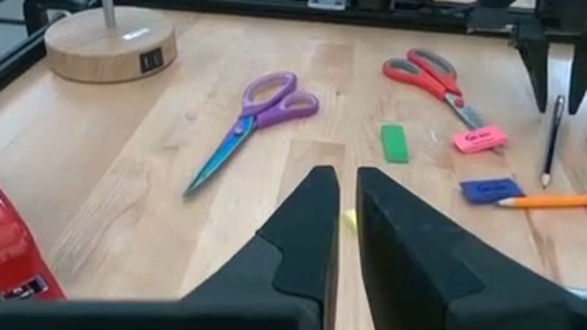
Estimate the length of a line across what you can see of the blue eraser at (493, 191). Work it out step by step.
Physical size ≈ 4.7 cm
Opposite edges: (463, 191), (521, 191)
Size in the image = 521 - 463 = 58 px
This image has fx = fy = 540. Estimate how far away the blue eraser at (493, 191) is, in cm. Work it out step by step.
Depth = focal length · physical size / size in the image = 540 · 4.7 / 58 = 43.8 cm
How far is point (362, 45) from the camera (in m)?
0.664
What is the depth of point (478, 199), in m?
0.408
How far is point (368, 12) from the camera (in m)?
0.719
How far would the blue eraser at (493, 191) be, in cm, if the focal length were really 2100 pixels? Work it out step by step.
Depth = focal length · physical size / size in the image = 2100 · 4.7 / 58 = 170.2 cm
